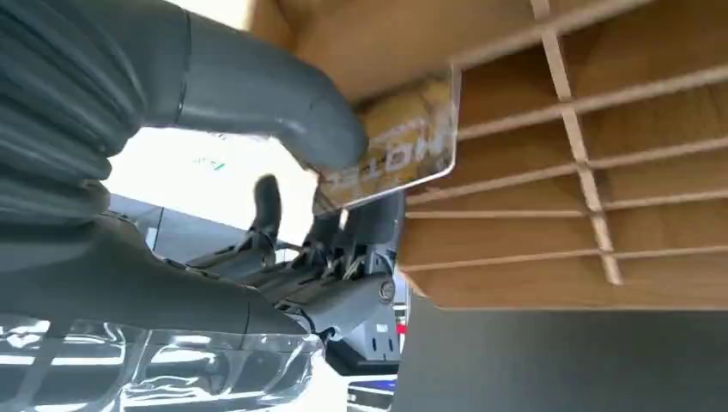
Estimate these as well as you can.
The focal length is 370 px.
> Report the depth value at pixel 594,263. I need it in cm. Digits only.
17.9
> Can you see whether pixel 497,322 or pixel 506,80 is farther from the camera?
pixel 497,322
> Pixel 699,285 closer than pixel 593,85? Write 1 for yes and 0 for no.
0
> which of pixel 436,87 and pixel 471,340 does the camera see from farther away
pixel 471,340
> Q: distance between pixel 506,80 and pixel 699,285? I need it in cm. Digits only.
12.2
